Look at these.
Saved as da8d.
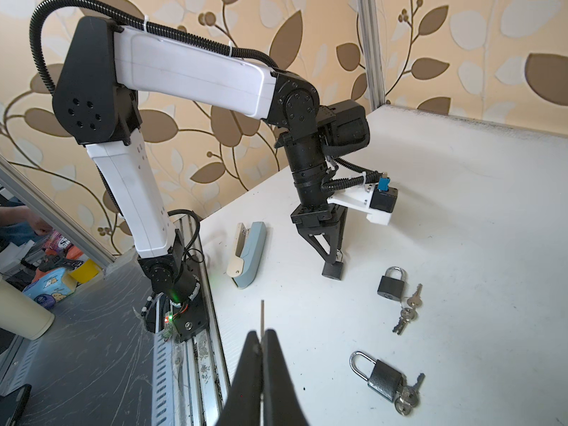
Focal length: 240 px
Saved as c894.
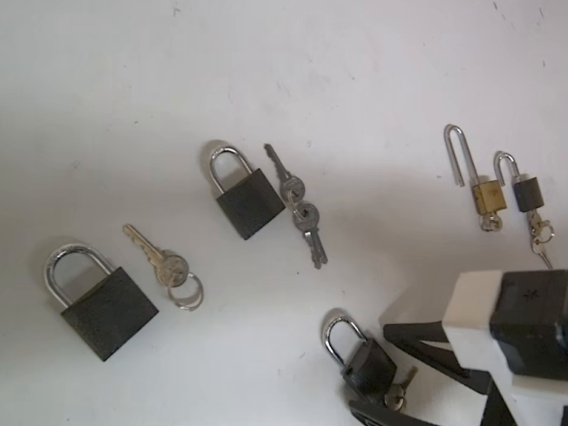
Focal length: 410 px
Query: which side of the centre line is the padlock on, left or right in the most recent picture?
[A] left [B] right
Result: [A] left
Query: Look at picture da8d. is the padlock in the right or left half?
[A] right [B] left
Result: [A] right
